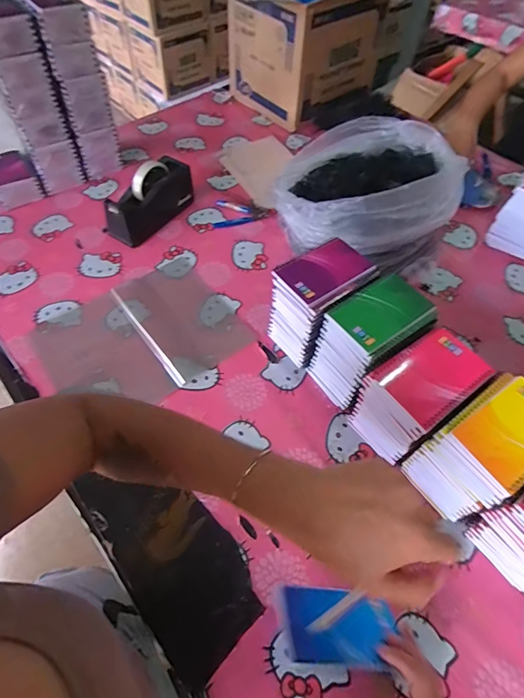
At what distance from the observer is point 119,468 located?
0.371m

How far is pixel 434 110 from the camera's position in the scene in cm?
220.5

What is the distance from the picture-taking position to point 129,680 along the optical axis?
11.04 inches

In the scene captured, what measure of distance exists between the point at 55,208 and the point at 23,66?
0.282 meters

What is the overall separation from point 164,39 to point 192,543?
247.6cm

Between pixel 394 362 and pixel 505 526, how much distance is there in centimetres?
22.3

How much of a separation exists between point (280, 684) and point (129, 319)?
56.5 cm

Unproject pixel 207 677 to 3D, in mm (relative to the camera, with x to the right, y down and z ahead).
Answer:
(-62, 365, 477)

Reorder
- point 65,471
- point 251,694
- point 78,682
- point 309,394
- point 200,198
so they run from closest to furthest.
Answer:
point 78,682
point 65,471
point 251,694
point 309,394
point 200,198

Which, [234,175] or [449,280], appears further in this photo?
[234,175]

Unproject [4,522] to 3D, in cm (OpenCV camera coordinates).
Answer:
(-18.1, 12.1, 28.8)

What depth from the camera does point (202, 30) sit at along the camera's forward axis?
2165 millimetres

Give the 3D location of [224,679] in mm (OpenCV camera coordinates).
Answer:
(-42, 366, 477)

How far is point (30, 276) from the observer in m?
0.798

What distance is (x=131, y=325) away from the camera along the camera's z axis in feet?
2.418

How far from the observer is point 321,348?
627 mm

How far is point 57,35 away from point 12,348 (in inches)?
23.81

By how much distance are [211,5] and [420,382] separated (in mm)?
2527

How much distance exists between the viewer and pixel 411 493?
0.998 feet

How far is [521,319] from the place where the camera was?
0.783 metres

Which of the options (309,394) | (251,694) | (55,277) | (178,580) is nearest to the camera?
(251,694)

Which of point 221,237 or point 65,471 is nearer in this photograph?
point 65,471
